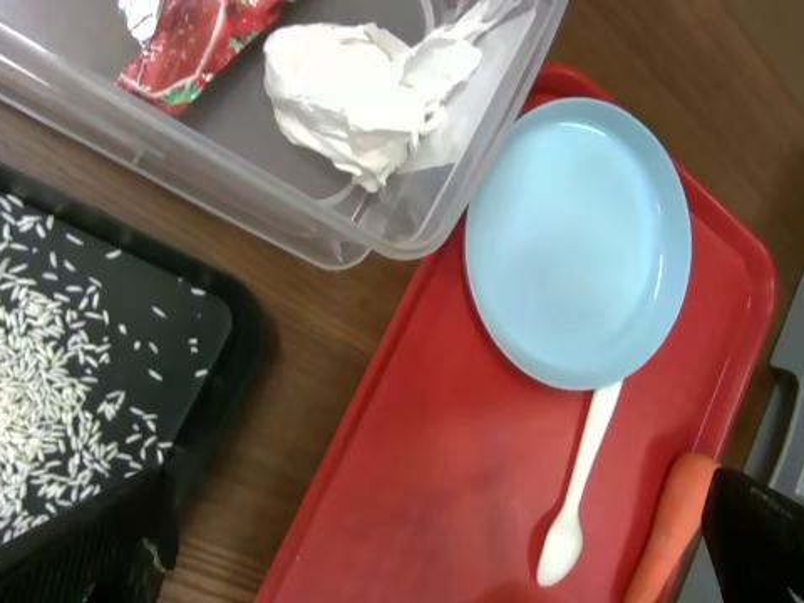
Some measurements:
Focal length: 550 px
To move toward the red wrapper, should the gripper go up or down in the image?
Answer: up
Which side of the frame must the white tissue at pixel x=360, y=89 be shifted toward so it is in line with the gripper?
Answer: right
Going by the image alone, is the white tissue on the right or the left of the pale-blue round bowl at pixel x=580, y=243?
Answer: left
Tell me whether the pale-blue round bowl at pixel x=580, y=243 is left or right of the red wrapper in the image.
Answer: right
